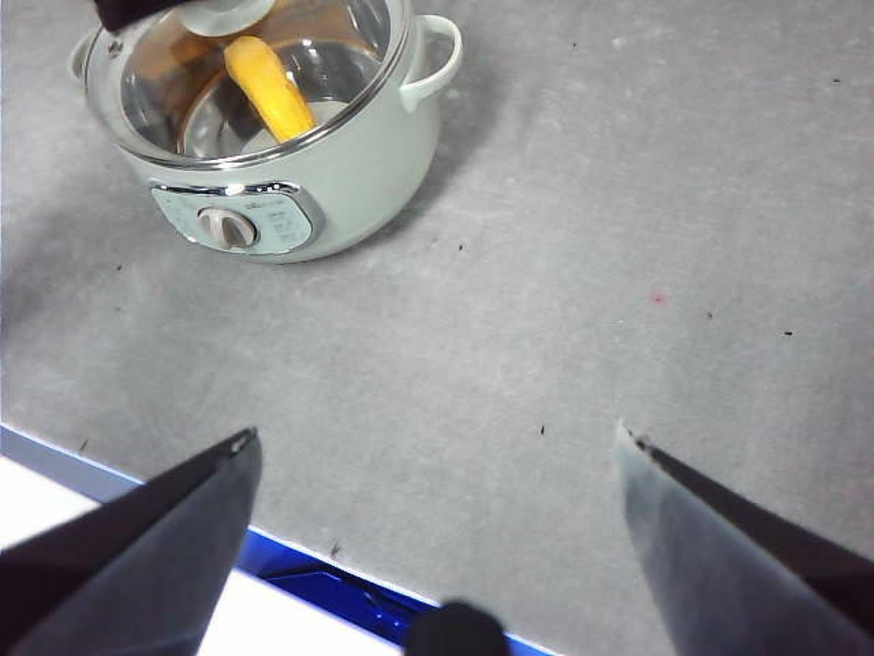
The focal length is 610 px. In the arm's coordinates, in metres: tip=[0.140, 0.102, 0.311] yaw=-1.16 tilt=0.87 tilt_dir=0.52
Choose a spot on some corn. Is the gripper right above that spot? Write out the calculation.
Corn: pixel (269, 88)
Where the gripper would land: (506, 598)
Offset right in the image ≈ -0.165 m
Offset up in the image ≈ 0.355 m
Image right, in the arm's axes = (cos(yaw), sin(yaw)) = (cos(-1.16), sin(-1.16)) = (0.399, -0.917)
Image up, in the arm's axes = (-sin(yaw), cos(yaw)) = (0.917, 0.399)
Move = offset right * image right + offset up * image up = -0.165 * (0.399, -0.917) + 0.355 * (0.917, 0.399) = (0.260, 0.293) m
Target = tip + move = (0.140, 0.102) + (0.260, 0.293) = (0.400, 0.395) m
Distance to move = sqrt(0.260^2 + 0.293^2) = 0.392 m
Lined up (within 0.02 m)? 0.392 >= 0.02, so no
